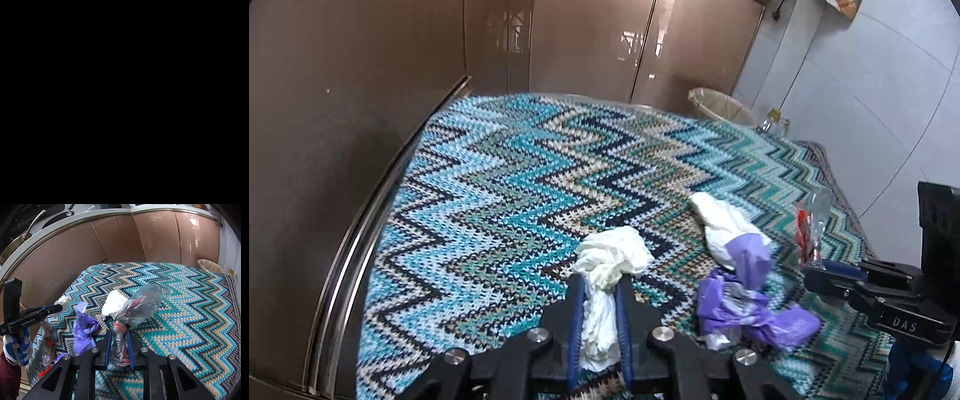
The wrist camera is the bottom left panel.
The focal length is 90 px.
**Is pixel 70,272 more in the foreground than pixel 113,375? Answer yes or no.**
No

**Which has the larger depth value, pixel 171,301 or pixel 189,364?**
Pixel 171,301

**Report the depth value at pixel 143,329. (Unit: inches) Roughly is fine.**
Roughly 6 inches

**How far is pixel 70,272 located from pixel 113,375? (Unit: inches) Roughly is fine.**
Roughly 19 inches

